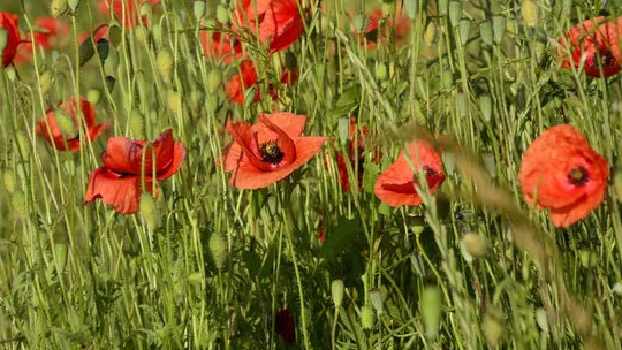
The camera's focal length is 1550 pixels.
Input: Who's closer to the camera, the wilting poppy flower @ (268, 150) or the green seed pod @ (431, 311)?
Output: the green seed pod
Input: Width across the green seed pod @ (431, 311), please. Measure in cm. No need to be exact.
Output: about 1 cm
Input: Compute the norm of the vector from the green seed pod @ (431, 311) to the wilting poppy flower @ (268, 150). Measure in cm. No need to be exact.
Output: about 24 cm
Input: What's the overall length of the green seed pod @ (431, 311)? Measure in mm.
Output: about 24 mm
